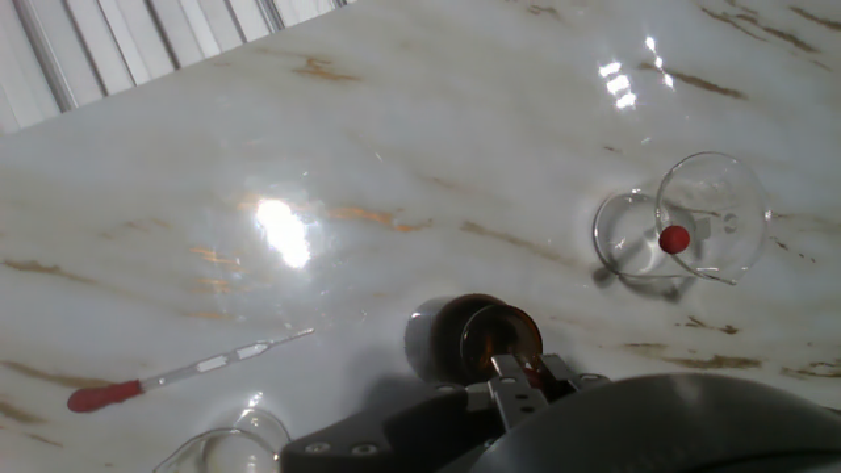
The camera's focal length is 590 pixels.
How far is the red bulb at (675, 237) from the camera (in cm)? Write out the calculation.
Real size ≈ 1.5 cm
Opposite edges: (663, 250), (685, 228)
Apparent size = √((685 - 663)² + (250 - 228)²) = 31 px
Distance from the camera = focal length · real size / apparent size = 590 · 1.5 / 31 = 28.5 cm
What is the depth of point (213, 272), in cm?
37.3
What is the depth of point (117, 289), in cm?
36.2
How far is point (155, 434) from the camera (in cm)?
35.8
